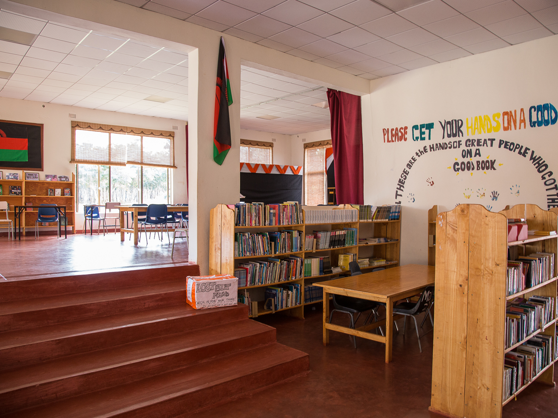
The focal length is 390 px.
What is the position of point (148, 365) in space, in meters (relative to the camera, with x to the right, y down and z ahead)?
(-1.09, 1.32, 3.33)

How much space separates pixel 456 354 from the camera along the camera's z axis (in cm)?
285

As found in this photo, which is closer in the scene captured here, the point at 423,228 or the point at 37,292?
the point at 37,292

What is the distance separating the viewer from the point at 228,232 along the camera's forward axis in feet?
15.7

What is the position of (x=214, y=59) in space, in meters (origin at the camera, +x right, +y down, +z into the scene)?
(-0.83, -1.95, 5.14)

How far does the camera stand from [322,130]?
12809 millimetres

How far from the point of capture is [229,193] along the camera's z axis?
5320 mm

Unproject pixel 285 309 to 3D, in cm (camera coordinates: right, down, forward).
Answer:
(9, 138, 541)

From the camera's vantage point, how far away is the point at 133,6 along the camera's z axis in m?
4.53

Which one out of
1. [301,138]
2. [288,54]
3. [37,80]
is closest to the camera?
[288,54]

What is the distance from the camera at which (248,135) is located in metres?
13.0

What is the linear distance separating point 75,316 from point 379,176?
5.27m

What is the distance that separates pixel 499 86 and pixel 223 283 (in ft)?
15.4

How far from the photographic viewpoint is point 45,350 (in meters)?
3.22

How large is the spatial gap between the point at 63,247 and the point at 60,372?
4.55m

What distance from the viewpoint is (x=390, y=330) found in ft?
13.1

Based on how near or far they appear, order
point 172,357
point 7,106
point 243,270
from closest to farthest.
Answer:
point 172,357, point 243,270, point 7,106

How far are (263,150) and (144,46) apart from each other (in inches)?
303

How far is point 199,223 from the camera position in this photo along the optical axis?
5003 millimetres

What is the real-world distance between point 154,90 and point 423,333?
279 inches

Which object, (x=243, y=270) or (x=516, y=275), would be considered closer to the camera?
(x=516, y=275)

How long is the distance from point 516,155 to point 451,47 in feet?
5.88

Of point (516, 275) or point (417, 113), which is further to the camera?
point (417, 113)
